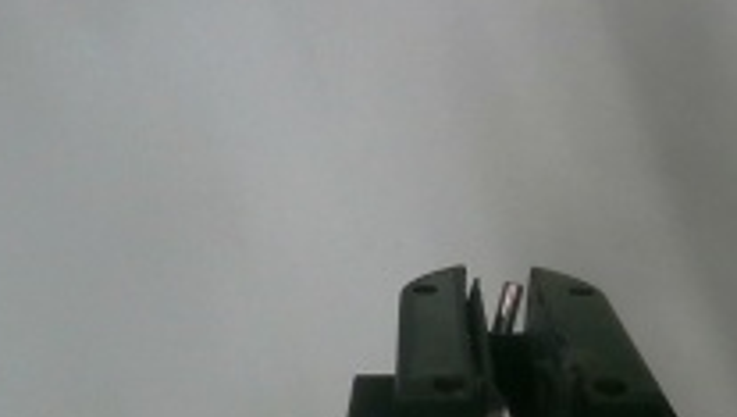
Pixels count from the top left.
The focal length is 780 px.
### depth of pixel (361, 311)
0.223 meters

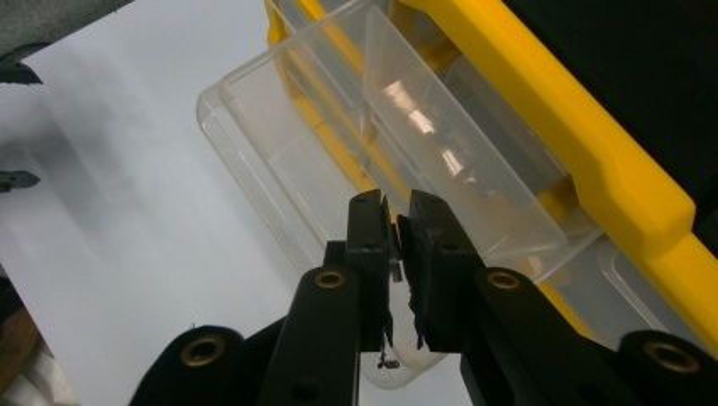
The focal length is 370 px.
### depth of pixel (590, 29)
0.111 meters

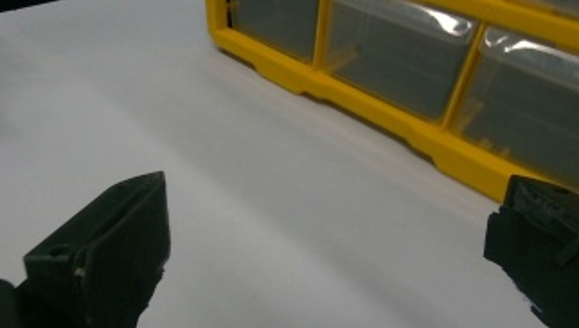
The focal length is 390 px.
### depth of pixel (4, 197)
0.252 meters

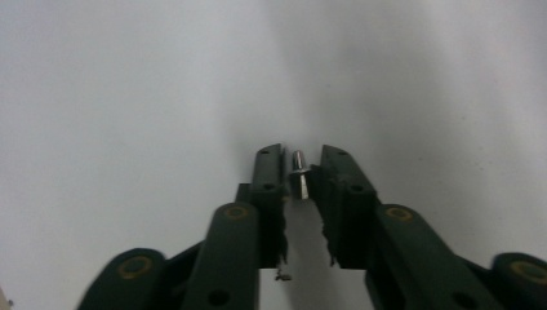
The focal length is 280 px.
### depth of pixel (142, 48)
0.109 meters

